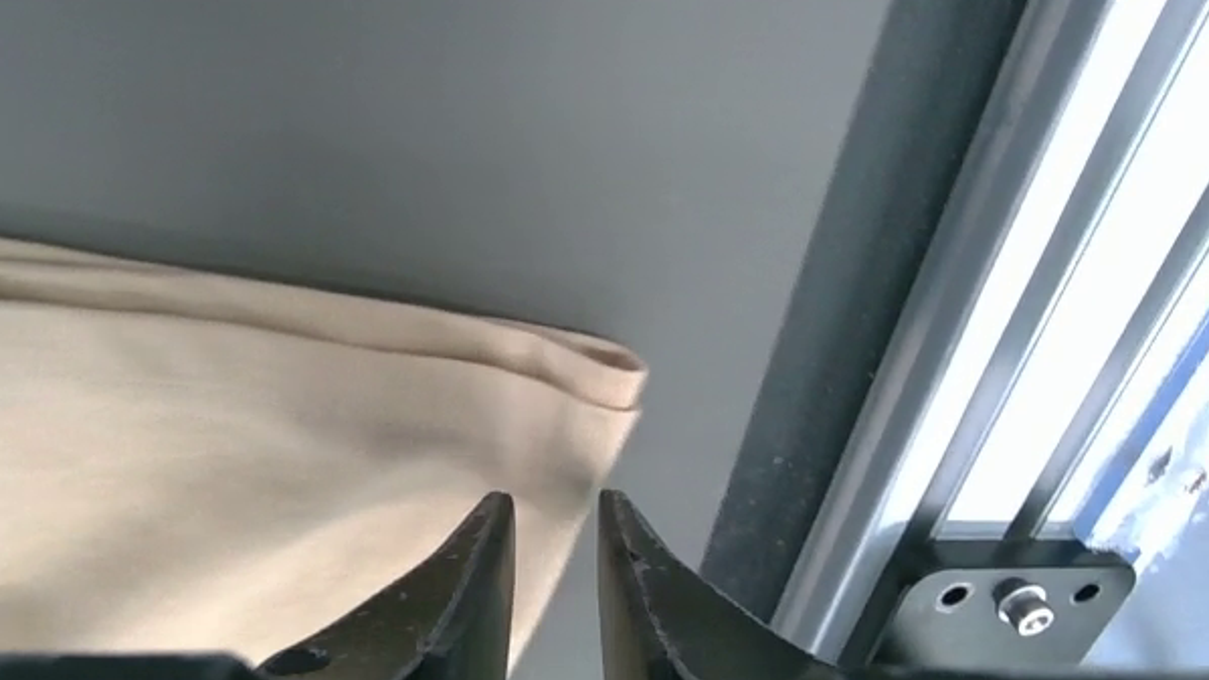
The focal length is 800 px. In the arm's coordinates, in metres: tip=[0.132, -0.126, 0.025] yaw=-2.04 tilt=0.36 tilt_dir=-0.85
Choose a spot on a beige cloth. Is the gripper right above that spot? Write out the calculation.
Beige cloth: at (184, 460)
Where the gripper would land: (545, 460)
Error right in the image ~ -0.068 m
Error up in the image ~ 0.007 m
Image right, in the arm's axes = (cos(yaw), sin(yaw)) = (cos(-2.04), sin(-2.04)) = (-0.452, -0.892)
Image up, in the arm's axes = (-sin(yaw), cos(yaw)) = (0.892, -0.452)
Move = error right * image right + error up * image up = -0.068 * (-0.452, -0.892) + 0.007 * (0.892, -0.452) = (0.037, 0.057) m
Goal = tip + move = (0.132, -0.126) + (0.037, 0.057) = (0.169, -0.069) m
Length of the move = sqrt(0.037**2 + 0.057**2) = 0.068 m
Lined up (within 0.02 m)? 0.068 >= 0.02, so no
